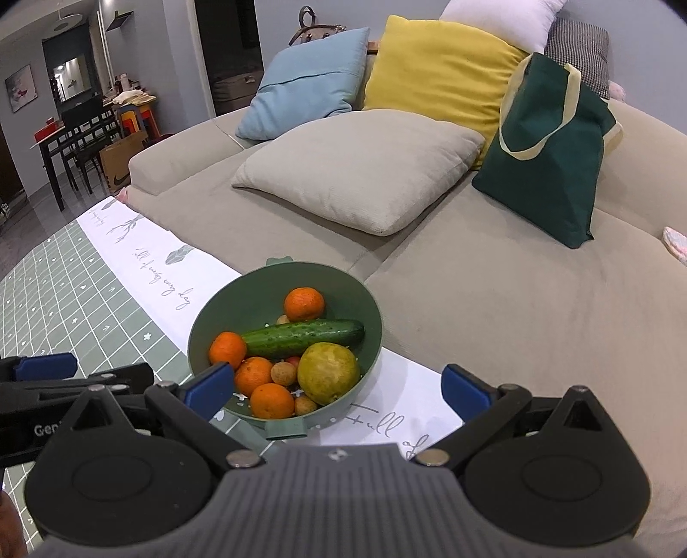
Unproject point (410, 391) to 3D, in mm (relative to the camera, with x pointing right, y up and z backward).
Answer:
(74, -107, -320)

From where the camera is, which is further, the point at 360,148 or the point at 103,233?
the point at 103,233

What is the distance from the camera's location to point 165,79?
1944 millimetres

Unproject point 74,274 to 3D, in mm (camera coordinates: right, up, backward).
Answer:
(-622, 34, -564)

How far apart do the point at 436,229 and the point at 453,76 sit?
44.6 cm

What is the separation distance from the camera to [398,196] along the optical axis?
1.587 ft

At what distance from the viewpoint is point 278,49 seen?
123.1cm

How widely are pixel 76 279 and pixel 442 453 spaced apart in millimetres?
793

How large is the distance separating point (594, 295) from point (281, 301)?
0.451m

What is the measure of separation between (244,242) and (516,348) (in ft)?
1.540

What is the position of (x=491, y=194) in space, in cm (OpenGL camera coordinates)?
(29.8, 18.7, -56.5)

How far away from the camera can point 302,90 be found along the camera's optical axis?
2.897 ft

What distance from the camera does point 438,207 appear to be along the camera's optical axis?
1.861 ft

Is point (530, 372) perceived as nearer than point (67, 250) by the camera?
Yes

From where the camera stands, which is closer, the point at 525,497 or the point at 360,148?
the point at 525,497

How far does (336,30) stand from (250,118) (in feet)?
1.690

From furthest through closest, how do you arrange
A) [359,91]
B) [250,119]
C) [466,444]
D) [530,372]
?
[250,119], [359,91], [530,372], [466,444]

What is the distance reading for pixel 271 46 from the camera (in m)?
1.255

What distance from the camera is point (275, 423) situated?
23.3 centimetres

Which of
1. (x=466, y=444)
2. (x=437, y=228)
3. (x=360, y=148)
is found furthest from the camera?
(x=360, y=148)

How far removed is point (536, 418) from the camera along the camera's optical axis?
7.0 centimetres

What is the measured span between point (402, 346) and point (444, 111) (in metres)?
0.607

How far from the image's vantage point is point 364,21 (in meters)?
0.888
